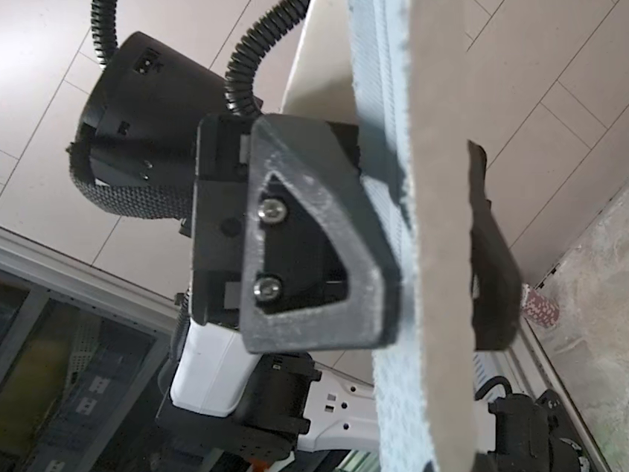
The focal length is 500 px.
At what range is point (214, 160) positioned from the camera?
192 millimetres

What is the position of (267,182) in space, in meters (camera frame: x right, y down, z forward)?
(-0.011, -0.014, 0.147)

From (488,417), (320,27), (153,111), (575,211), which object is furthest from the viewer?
(575,211)

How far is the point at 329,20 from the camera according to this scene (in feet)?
0.55

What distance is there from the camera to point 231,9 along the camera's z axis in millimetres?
640

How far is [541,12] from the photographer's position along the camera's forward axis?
24.09 inches

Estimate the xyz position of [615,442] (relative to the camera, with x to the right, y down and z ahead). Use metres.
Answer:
(0.349, 0.228, 0.531)

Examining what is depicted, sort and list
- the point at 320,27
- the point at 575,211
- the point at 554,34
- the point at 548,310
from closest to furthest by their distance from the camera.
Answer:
the point at 320,27, the point at 554,34, the point at 548,310, the point at 575,211

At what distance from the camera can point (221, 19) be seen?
647 mm

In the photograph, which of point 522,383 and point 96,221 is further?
point 96,221

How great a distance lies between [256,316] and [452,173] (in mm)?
94

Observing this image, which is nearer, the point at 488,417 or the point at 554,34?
the point at 488,417

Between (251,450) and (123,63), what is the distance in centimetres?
36.7

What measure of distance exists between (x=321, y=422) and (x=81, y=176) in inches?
13.86

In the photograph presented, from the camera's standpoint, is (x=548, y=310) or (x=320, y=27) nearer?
(x=320, y=27)

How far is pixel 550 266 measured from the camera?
31.83 inches

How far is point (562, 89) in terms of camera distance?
66.0 centimetres

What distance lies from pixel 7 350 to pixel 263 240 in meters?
2.38

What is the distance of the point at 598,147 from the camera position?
2.293 feet

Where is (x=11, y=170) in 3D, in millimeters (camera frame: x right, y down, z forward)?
(-361, -82, 749)

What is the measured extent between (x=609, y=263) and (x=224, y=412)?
516 mm

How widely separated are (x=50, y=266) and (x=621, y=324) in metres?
0.75

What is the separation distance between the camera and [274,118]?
142mm
